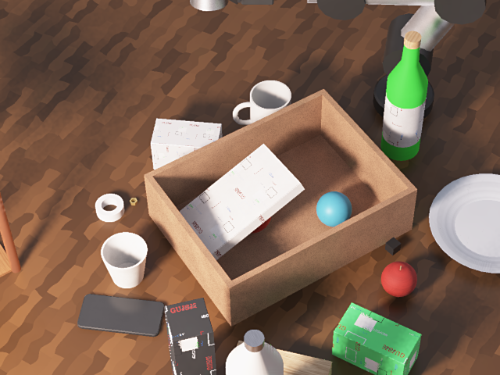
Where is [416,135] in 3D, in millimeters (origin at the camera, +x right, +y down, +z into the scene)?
(322, -101, 2383)

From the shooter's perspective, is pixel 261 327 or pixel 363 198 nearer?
pixel 261 327

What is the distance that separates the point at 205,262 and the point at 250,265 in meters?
0.139

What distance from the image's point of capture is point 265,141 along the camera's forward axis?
2379 millimetres

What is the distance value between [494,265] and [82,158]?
82.9 centimetres

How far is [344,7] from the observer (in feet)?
7.693

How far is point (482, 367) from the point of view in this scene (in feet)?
6.988

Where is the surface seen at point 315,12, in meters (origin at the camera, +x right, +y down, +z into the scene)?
(0.143, -0.385, 2.703)

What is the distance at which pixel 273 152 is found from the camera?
242.3 cm

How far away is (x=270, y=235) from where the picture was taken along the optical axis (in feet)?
7.591

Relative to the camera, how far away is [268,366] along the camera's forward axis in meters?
1.836

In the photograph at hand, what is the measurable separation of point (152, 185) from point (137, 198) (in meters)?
0.143

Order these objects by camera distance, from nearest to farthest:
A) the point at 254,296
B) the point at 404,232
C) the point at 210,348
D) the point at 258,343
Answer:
the point at 258,343, the point at 210,348, the point at 254,296, the point at 404,232

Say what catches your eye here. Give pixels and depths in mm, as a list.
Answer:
- bottle (405, 103): 2301 mm
- book (241, 201): 2251 mm

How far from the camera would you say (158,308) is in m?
2.208

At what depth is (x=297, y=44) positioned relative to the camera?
103.89 inches

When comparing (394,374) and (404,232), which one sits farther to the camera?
(404,232)

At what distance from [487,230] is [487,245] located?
0.121ft
